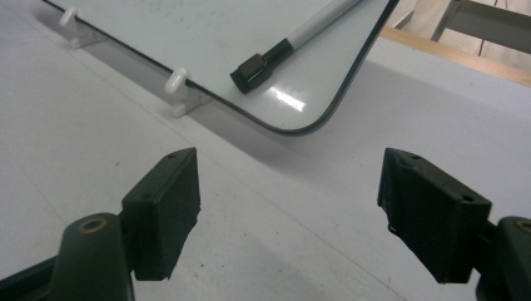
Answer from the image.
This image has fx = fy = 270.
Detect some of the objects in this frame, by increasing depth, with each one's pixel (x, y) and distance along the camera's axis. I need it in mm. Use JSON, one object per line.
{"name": "white board eraser wand", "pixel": [258, 68], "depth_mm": 179}
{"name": "white glass board", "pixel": [209, 39], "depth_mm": 212}
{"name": "white plastic hook", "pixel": [68, 20], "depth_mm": 273}

